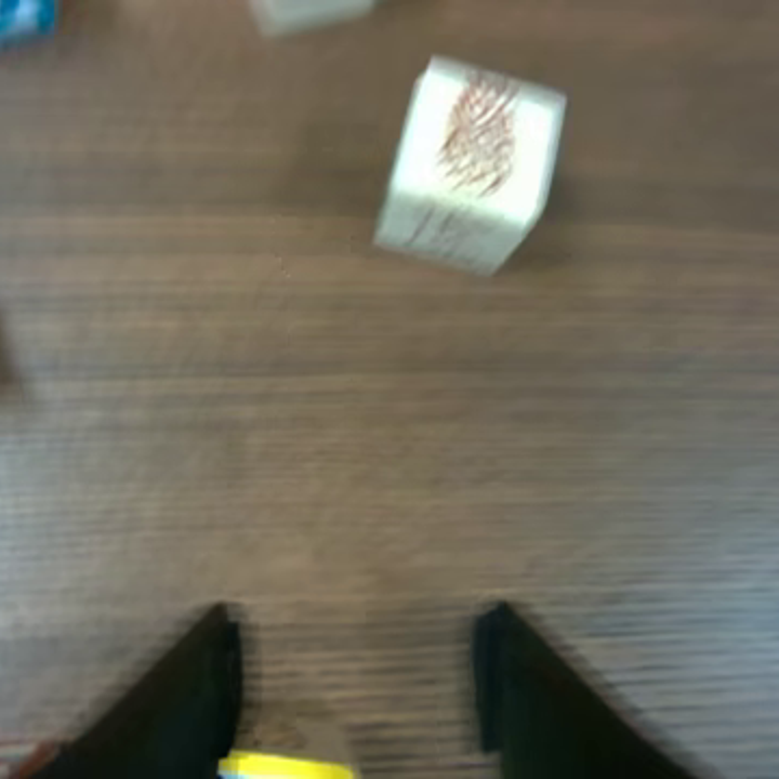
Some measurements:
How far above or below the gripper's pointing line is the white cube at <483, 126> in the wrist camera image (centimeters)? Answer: 5.8 cm up
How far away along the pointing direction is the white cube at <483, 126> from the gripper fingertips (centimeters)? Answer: About 8.3 cm
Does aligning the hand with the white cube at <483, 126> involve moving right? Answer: Yes
